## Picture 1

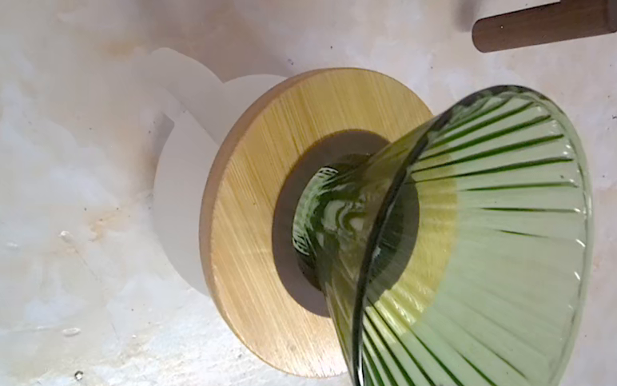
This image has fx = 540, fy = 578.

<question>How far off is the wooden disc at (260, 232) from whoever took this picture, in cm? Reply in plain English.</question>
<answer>From the viewpoint of this photo, the wooden disc at (260, 232) is 17 centimetres away.</answer>
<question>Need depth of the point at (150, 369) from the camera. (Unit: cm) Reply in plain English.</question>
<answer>Along the camera's viewing axis, the point at (150, 369) is 27 centimetres out.</answer>
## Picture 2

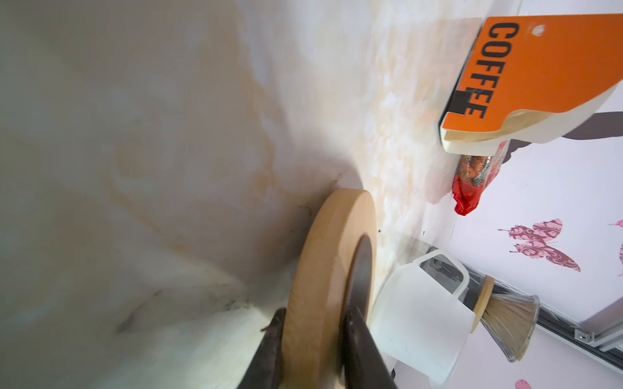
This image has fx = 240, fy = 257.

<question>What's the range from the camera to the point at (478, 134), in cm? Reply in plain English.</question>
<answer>The camera sees the point at (478, 134) at a depth of 22 centimetres.</answer>
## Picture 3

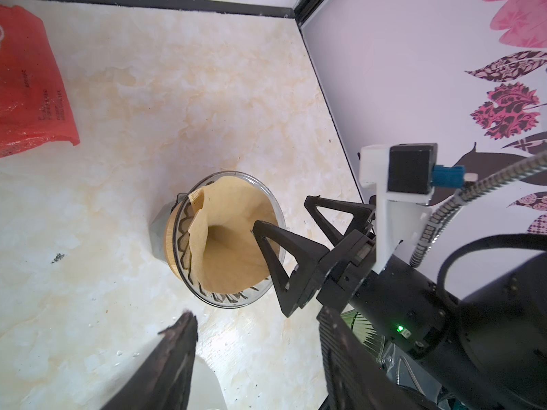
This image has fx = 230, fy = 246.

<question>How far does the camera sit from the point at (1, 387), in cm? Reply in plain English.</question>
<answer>In camera coordinates, the point at (1, 387) has a depth of 21 centimetres.</answer>
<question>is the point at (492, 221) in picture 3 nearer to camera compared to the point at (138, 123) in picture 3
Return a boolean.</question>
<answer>False</answer>
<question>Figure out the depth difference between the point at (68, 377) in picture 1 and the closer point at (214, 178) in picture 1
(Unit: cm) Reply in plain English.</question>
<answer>The depth gap between the point at (214, 178) in picture 1 and the farther point at (68, 377) in picture 1 is 8 centimetres.</answer>
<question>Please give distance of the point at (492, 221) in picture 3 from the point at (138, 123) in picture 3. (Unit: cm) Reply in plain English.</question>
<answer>The Euclidean distance from the point at (492, 221) in picture 3 to the point at (138, 123) in picture 3 measures 67 centimetres.</answer>
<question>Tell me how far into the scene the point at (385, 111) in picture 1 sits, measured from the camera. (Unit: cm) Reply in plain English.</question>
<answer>In camera coordinates, the point at (385, 111) in picture 1 has a depth of 19 centimetres.</answer>
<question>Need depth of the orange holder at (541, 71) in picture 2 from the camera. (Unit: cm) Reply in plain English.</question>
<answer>The distance from the camera to the orange holder at (541, 71) in picture 2 is 19 centimetres.</answer>
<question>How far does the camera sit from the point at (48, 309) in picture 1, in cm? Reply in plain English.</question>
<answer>The point at (48, 309) in picture 1 has a depth from the camera of 24 centimetres.</answer>
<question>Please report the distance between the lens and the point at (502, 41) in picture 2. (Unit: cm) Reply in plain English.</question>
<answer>The point at (502, 41) in picture 2 lies at roughly 20 centimetres from the camera.</answer>
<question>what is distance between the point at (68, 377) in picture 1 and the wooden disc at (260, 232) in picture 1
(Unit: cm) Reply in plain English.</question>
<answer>The wooden disc at (260, 232) in picture 1 lies at a distance from the point at (68, 377) in picture 1 of about 13 centimetres.</answer>
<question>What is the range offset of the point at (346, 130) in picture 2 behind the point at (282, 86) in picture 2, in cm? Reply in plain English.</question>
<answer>Along the optical axis, the point at (346, 130) in picture 2 lies beyond the point at (282, 86) in picture 2 by 4 centimetres.</answer>
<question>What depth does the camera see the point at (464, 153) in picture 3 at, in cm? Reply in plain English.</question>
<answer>Relative to the camera, the point at (464, 153) in picture 3 sits at a depth of 48 centimetres.</answer>
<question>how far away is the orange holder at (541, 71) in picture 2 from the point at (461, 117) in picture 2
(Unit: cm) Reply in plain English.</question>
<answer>The estimated distance from the orange holder at (541, 71) in picture 2 to the point at (461, 117) in picture 2 is 6 centimetres.</answer>
